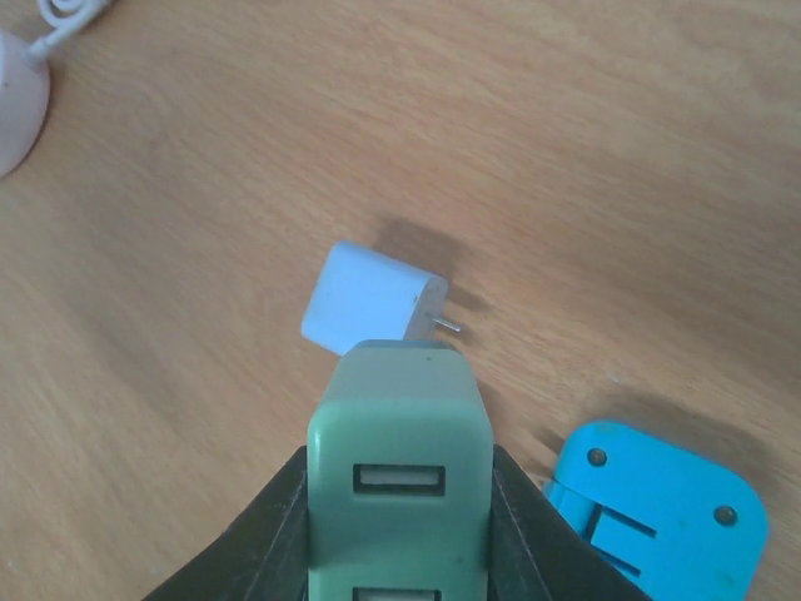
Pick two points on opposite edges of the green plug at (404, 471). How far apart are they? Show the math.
Physical span ~ 2.9 cm
Endpoints: (308, 471), (491, 471)
Apparent span = 491 - 308 = 183 px
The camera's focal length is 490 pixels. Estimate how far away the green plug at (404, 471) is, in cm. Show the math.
Depth = focal length * physical span / apparent span = 490 * 2.9 / 183 = 7.8 cm
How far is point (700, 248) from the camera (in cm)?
16.2
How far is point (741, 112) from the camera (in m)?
0.162
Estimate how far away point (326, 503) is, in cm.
7.8
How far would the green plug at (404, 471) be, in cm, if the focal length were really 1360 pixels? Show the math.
Depth = focal length * physical span / apparent span = 1360 * 2.9 / 183 = 21.6 cm
